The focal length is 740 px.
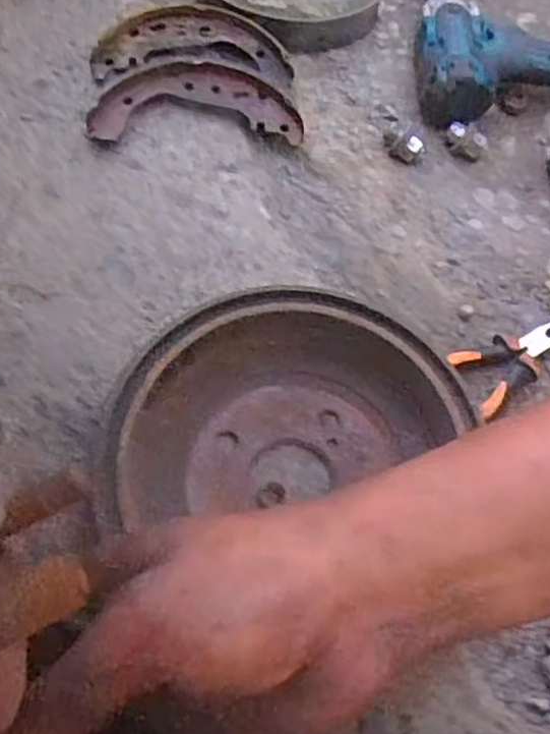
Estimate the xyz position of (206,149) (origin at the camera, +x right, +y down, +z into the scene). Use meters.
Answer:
(-0.057, -0.182, 0.604)

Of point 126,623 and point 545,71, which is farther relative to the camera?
point 545,71

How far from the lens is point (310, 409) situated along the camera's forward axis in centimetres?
51.4

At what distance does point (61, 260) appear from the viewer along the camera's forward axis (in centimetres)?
55.5

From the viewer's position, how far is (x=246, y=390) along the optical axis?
51.3 cm

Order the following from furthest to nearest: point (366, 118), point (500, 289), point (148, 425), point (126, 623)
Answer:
point (366, 118)
point (500, 289)
point (148, 425)
point (126, 623)

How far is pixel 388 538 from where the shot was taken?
0.752 ft

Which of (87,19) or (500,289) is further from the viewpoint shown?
(87,19)

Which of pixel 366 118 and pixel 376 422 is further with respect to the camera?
pixel 366 118

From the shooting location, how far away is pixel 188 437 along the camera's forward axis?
500 millimetres

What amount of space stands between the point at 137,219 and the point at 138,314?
8.7 centimetres

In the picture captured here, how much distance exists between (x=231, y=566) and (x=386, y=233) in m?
0.424

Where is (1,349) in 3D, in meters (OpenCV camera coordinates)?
(-0.193, -0.013, 0.526)

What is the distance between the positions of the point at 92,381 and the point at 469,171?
1.184 feet

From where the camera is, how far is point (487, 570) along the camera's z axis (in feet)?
0.771

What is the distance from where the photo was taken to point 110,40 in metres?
0.614

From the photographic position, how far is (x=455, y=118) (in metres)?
0.620

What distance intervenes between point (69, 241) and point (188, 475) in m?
0.208

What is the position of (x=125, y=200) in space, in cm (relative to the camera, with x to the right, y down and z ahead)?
(-12.0, -13.4, 58.4)

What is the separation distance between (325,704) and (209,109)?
0.494 m

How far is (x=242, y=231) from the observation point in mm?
574

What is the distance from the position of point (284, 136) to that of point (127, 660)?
48.2cm

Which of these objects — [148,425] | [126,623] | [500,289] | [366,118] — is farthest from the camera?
[366,118]
